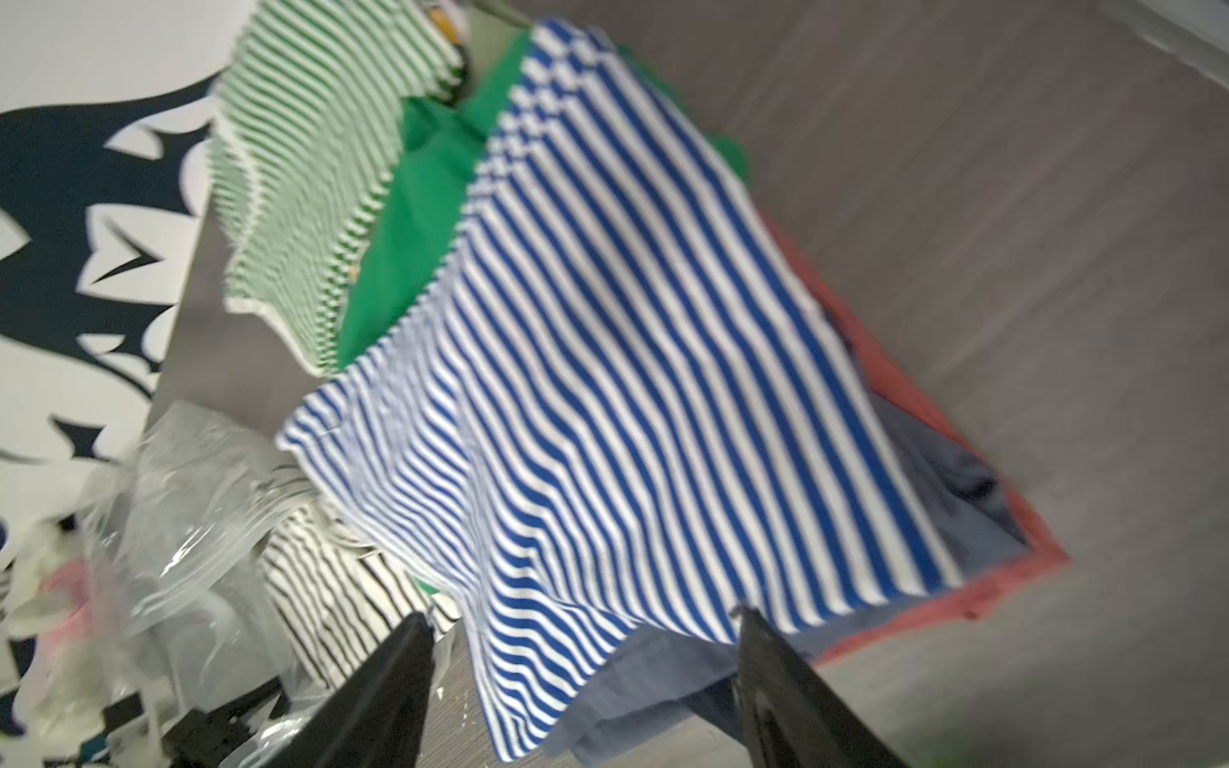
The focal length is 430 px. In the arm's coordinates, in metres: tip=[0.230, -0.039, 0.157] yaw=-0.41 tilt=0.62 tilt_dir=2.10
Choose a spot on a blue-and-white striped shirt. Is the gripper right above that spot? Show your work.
Blue-and-white striped shirt: at (632, 366)
Where the gripper would land: (702, 516)
Offset right in the picture ≈ -0.027 m
Offset up in the picture ≈ 0.049 m
Picture right, in the arm's axes = (cos(yaw), sin(yaw)) = (cos(-0.41), sin(-0.41)) = (0.917, -0.399)
Picture up, in the arm's axes = (-sin(yaw), cos(yaw)) = (0.399, 0.917)
Move = offset right × picture right + offset up × picture up = -0.027 × (0.917, -0.399) + 0.049 × (0.399, 0.917) = (-0.005, 0.056) m
Target = tip + move = (0.230, -0.039) + (-0.005, 0.056) = (0.225, 0.017) m
Distance to move = √((-0.005)² + 0.056²) = 0.056 m
Lined up (within 0.02 m)? 0.056 ≥ 0.02, so no
